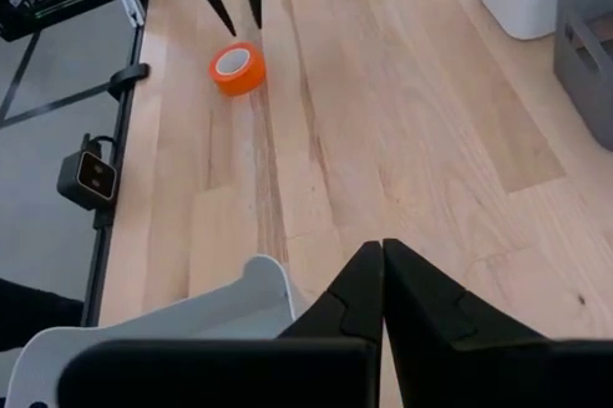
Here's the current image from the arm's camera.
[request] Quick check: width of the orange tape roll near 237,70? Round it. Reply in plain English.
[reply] The span of the orange tape roll near 237,70 from edge to edge is 6 cm.
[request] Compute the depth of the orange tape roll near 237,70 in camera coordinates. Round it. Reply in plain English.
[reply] The camera's distance to the orange tape roll near 237,70 comes out to 46 cm.
